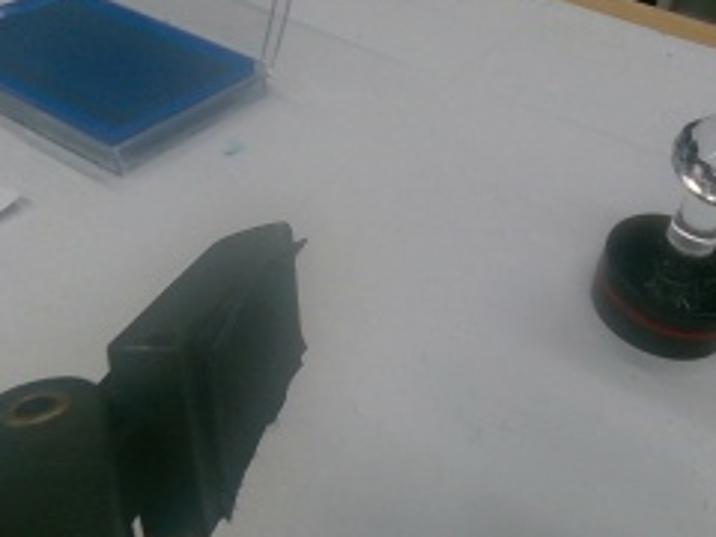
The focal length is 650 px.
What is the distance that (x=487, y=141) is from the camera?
30.1 centimetres

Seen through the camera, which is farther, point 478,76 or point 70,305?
point 478,76

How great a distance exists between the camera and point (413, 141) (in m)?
0.299

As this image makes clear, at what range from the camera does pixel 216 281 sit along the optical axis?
83 millimetres

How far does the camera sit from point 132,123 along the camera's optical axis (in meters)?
0.275

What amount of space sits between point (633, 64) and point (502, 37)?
3.19 inches

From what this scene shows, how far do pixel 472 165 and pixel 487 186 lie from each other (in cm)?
1.6

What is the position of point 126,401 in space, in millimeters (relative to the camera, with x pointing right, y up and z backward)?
(-23, -14, -72)

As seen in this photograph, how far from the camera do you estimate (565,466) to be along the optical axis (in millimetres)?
182

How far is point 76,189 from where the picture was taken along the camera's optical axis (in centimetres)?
26.9

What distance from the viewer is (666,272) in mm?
202

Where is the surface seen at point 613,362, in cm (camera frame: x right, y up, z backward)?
(8.6, -3.2, -20.8)

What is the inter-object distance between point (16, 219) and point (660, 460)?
0.775ft

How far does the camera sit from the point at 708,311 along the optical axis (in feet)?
0.640

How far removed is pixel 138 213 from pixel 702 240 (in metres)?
0.203

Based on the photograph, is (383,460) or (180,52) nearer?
(383,460)

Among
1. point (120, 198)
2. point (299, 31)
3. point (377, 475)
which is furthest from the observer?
point (299, 31)

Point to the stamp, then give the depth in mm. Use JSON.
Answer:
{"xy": [690, 255], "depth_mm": 199}
